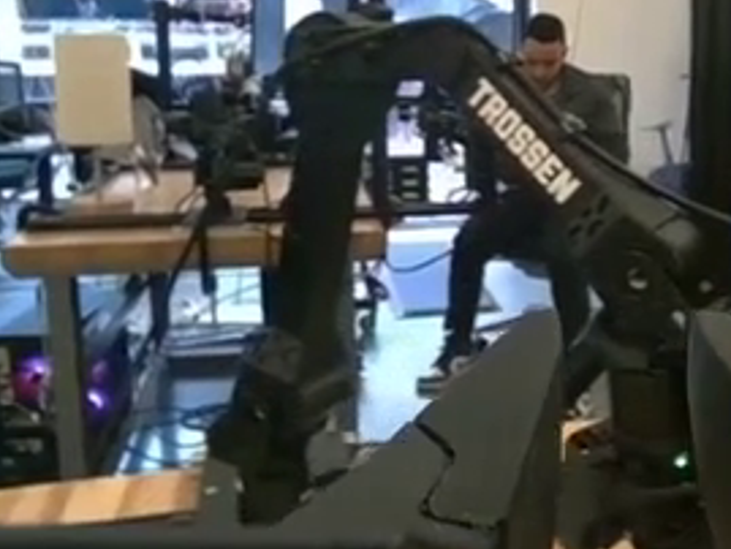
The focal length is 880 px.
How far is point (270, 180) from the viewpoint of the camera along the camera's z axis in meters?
2.086

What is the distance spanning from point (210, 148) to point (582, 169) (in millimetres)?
1506

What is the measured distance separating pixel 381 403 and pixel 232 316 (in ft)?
2.290

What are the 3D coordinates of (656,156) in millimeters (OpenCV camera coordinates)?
(1446, -586, 4202)

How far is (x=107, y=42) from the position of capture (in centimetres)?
209.6

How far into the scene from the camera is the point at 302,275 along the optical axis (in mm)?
669

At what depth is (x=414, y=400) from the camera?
293.9 cm

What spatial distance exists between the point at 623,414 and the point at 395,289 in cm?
323.9

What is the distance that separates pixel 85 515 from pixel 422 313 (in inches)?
114.82

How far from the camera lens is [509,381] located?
0.083m

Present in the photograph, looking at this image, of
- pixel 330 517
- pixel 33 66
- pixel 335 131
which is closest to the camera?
pixel 330 517

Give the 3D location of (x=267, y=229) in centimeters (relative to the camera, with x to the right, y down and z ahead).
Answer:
(-18.9, -9.5, 187.2)

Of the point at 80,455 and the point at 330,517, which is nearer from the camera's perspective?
the point at 330,517

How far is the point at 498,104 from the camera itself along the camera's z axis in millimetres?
542

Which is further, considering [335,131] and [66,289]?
[66,289]

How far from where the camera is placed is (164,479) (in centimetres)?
85.6

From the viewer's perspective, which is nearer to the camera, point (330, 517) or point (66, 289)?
point (330, 517)

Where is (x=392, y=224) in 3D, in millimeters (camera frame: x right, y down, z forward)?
(76, -129, 2270)

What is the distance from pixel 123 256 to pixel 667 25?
10.320 feet

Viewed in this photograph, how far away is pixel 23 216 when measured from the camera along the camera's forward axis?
2151 mm

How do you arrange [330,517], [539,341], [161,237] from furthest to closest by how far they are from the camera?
[161,237]
[539,341]
[330,517]

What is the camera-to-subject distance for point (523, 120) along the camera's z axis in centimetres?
53.5

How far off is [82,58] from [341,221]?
1.624 meters
